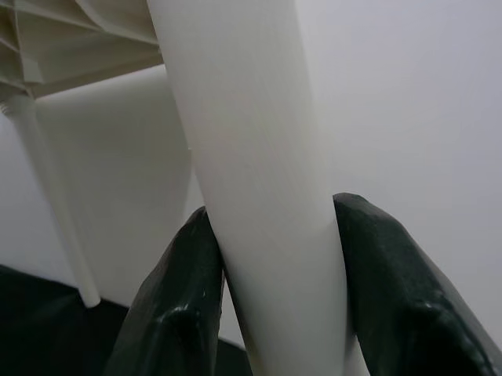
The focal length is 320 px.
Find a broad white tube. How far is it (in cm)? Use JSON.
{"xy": [234, 58], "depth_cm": 6.4}
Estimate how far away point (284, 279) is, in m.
0.069
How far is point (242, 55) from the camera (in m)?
0.064
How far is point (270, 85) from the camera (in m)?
0.065
